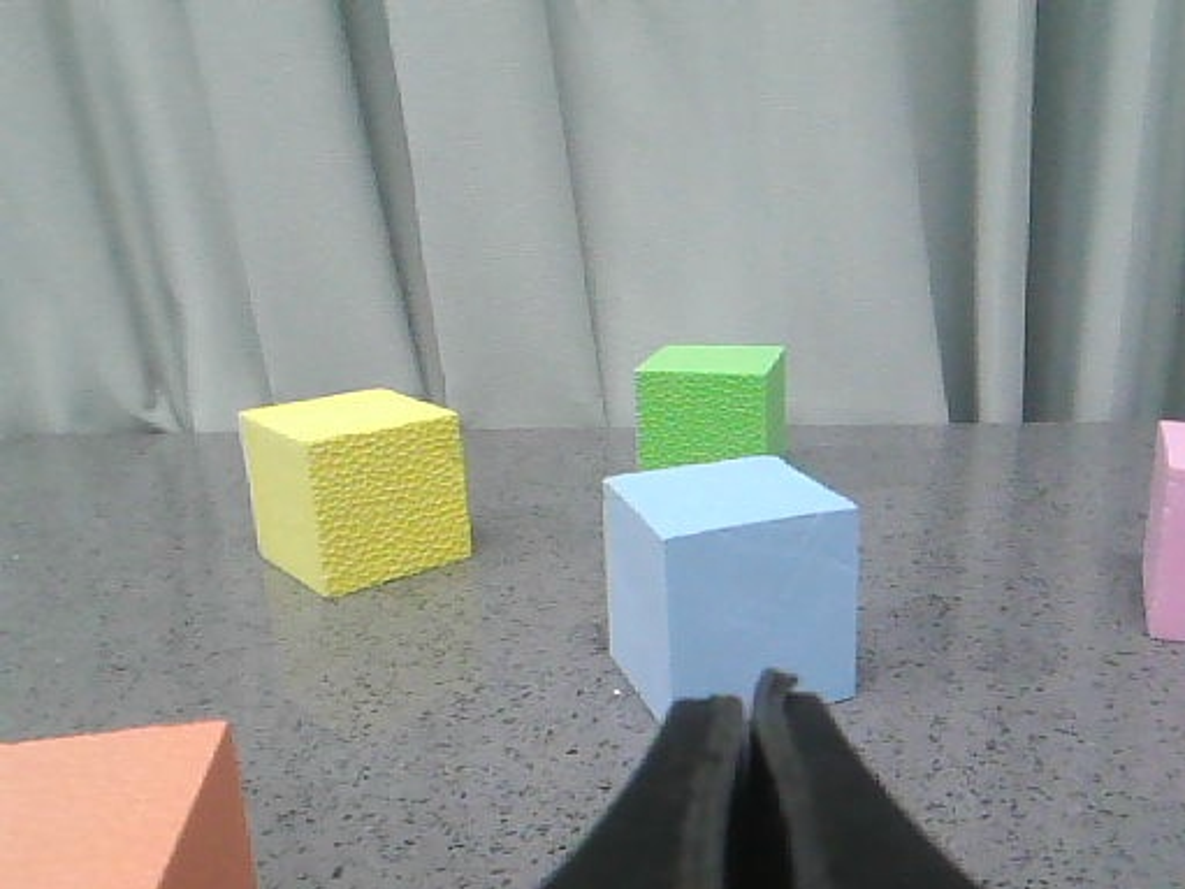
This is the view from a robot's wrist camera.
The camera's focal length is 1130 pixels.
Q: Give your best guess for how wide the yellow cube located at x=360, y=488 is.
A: approximately 8.6 centimeters
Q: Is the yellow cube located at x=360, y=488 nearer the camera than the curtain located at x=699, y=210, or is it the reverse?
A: the yellow cube
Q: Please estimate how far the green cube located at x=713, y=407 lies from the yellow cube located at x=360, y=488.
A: approximately 16.0 centimeters
